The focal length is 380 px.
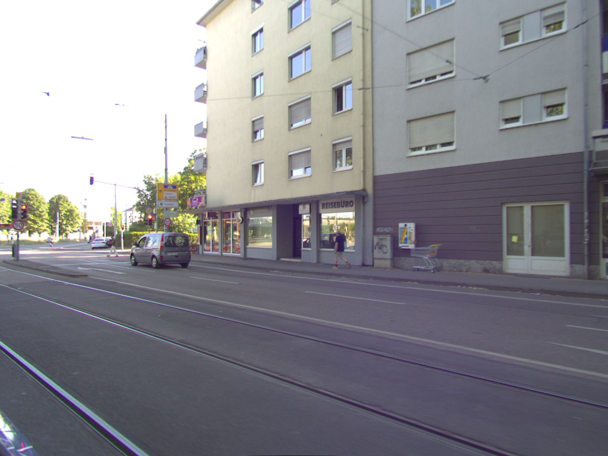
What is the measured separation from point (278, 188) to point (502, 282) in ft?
42.0

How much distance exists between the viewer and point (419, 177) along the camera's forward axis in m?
15.4

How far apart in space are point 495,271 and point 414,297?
183 inches

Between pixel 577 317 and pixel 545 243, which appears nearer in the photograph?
pixel 577 317

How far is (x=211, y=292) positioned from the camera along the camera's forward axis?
37.2 ft

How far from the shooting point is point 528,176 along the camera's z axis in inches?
510

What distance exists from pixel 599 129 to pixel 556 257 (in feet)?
13.2

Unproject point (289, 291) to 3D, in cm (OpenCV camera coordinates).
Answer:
(-47, 196, 1210)

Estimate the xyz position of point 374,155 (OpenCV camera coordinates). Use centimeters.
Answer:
(312, -311, 1675)

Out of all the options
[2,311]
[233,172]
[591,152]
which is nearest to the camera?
[2,311]

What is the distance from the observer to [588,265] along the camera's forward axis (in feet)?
38.8

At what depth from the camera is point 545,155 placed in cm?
1267

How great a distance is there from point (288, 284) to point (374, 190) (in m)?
5.84

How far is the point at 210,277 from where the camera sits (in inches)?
658

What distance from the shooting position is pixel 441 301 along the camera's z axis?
10.1 m

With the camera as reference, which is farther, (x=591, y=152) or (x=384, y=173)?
(x=384, y=173)

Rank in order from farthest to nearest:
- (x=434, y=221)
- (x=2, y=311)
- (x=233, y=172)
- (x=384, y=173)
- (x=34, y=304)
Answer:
(x=233, y=172) → (x=384, y=173) → (x=434, y=221) → (x=34, y=304) → (x=2, y=311)

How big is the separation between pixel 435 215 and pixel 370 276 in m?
3.47

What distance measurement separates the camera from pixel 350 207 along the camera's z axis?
17771 mm

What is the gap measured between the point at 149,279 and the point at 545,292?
13.7 meters

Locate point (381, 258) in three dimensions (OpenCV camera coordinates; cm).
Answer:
(326, 127, 1607)

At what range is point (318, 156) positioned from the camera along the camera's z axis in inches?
762

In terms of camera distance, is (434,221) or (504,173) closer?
(504,173)
